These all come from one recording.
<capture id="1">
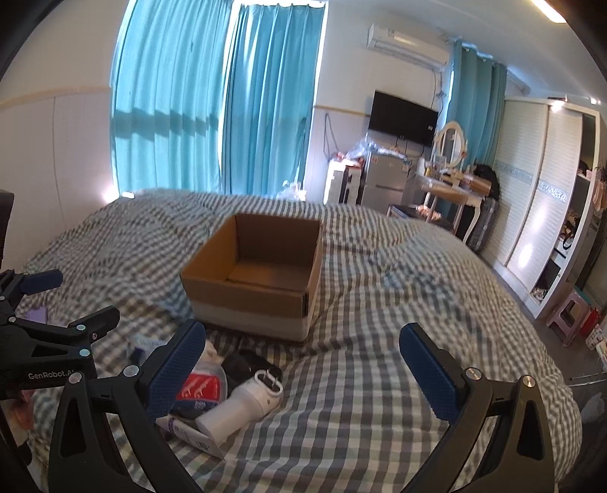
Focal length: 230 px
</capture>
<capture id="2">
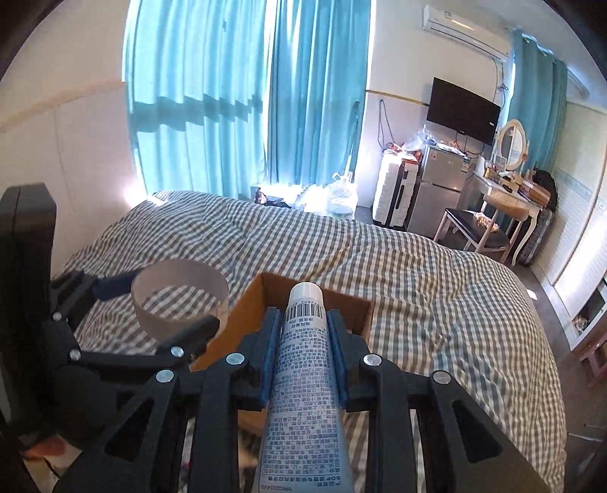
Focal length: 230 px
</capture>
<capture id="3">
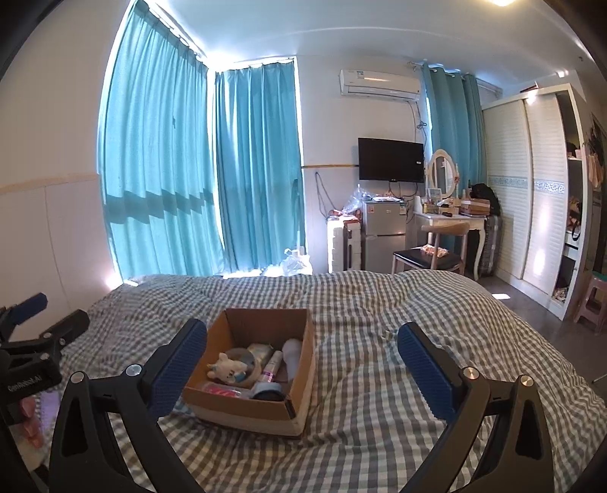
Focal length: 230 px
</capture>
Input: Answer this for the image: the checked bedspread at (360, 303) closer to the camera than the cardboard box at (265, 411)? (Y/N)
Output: N
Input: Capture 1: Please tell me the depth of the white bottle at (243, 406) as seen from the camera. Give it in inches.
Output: Estimated at 7.6 inches.
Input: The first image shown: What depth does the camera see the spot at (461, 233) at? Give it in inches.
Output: Roughly 87.4 inches.
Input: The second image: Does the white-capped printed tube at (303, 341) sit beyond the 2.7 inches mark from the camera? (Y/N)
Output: Y
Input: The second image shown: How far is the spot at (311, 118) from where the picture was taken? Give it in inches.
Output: The spot at (311, 118) sits about 77.8 inches away.
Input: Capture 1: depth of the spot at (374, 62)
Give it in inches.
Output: The camera is 65.7 inches from the spot at (374, 62).
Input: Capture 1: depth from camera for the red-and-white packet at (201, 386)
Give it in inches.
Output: Looks like 7.9 inches.
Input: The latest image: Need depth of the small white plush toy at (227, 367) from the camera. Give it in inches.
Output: Approximately 14.4 inches.
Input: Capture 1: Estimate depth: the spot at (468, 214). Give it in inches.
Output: It's 82.5 inches away.
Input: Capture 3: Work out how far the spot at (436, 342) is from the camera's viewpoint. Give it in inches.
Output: Roughly 14.7 inches from the viewpoint.
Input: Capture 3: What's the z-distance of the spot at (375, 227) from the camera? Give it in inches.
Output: Looks like 79.1 inches.
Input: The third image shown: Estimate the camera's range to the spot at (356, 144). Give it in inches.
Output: Its depth is about 84.6 inches.
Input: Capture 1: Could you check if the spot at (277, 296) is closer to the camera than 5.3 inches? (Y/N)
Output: N
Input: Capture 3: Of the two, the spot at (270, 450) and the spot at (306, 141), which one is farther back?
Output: The spot at (306, 141) is the farther one.
